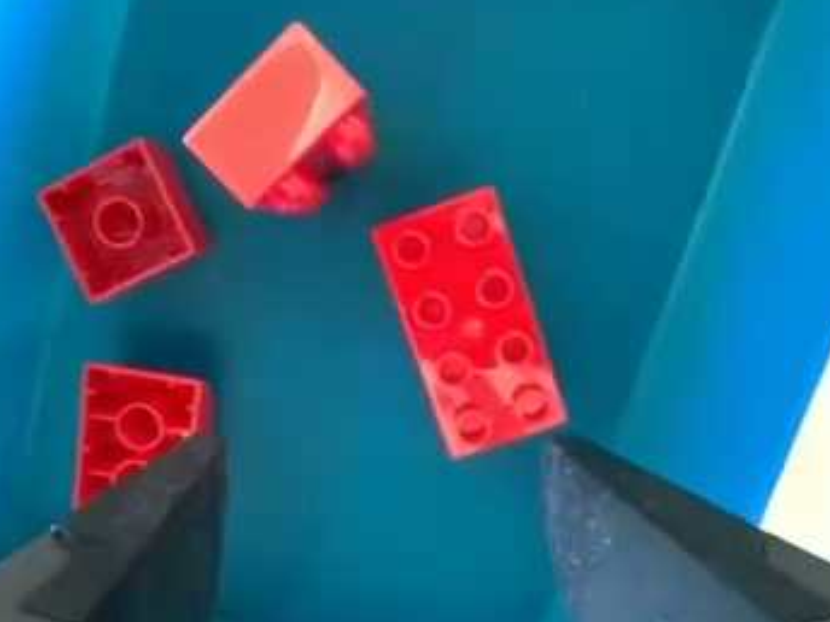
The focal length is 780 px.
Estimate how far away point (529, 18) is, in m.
0.21
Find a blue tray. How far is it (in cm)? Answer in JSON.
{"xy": [655, 61], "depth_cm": 20.4}
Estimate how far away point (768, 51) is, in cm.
19.9
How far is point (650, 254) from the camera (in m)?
0.21
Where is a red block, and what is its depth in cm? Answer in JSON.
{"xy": [447, 247], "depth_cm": 18.5}
